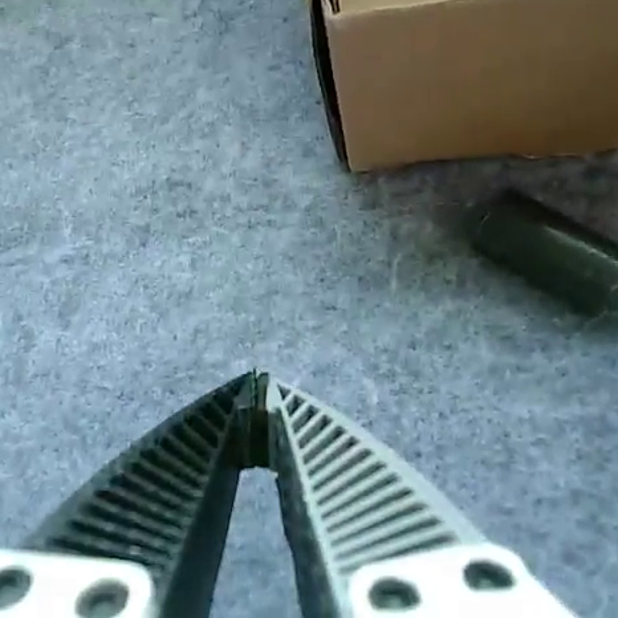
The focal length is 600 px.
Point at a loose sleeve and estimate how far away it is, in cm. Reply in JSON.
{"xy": [553, 252], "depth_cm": 14.2}
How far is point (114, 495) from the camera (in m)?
0.090
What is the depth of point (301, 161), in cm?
17.8
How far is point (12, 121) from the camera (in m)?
0.205
